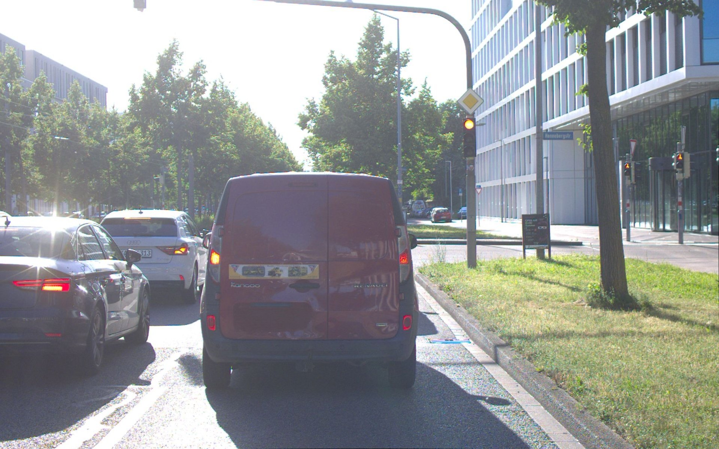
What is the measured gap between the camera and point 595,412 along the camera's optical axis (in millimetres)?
8802

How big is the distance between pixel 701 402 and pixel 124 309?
5.68 m

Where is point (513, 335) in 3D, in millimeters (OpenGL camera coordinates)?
(1657, -1212, -13572)

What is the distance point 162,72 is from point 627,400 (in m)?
65.5

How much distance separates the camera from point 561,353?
11.9 m

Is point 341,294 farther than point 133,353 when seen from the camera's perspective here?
No

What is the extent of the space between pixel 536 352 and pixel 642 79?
52.9 metres

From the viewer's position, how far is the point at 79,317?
10.7m

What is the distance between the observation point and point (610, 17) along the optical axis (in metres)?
16.6

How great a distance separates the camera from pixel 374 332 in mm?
9986

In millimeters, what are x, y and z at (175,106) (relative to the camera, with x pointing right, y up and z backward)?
(-9931, 6197, -70287)

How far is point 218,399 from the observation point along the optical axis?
1010cm

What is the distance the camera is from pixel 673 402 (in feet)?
29.6

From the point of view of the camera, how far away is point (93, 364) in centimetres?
1102

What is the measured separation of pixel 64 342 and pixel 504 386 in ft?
12.2

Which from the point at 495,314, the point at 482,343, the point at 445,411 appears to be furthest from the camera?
the point at 495,314

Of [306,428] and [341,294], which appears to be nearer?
[306,428]

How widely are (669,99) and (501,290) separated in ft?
143

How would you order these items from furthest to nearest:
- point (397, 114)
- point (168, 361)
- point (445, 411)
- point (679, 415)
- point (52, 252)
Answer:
point (397, 114) → point (168, 361) → point (52, 252) → point (445, 411) → point (679, 415)

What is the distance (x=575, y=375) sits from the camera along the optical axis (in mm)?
10321

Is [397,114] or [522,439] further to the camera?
[397,114]

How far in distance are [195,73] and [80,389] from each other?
62706mm

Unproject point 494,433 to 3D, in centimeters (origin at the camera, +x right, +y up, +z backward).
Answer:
(93, -143, -862)
